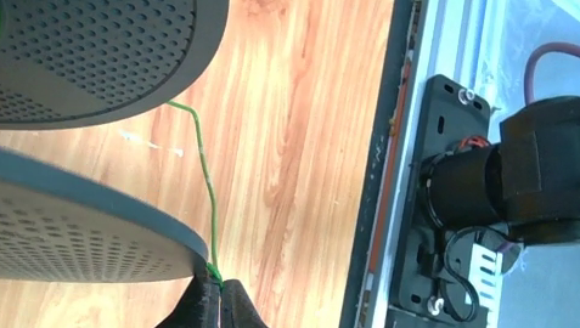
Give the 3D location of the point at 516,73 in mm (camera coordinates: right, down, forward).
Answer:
(210, -83, 536)

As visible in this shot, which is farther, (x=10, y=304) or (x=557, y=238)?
(x=557, y=238)

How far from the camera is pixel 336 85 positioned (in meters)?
0.416

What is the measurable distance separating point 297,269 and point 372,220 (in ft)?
0.269

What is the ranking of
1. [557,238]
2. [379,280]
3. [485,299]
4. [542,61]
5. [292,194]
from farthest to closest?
[542,61] > [485,299] > [379,280] > [292,194] > [557,238]

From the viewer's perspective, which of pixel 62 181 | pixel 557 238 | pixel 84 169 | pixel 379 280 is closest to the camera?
pixel 62 181

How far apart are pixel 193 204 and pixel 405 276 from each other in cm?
17.6

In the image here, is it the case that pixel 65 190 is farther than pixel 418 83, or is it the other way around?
pixel 418 83

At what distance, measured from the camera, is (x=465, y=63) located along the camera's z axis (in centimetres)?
50.1

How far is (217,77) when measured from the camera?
360 mm

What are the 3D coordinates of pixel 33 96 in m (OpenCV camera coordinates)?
(-0.090, -0.024, 0.178)

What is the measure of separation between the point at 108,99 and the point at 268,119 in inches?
7.92

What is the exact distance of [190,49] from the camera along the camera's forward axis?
15.7 centimetres

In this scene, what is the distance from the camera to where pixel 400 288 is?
401mm

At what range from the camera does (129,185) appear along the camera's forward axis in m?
0.311

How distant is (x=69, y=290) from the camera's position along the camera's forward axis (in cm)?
27.9

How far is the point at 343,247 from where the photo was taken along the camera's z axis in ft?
1.276

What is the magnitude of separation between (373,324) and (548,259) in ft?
0.712

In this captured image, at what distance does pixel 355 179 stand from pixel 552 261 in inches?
9.31

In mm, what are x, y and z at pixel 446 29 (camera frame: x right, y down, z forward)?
(136, -117, 499)

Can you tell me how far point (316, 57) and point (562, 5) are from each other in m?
0.334

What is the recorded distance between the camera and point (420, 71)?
1.541ft

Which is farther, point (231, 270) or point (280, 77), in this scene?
point (280, 77)
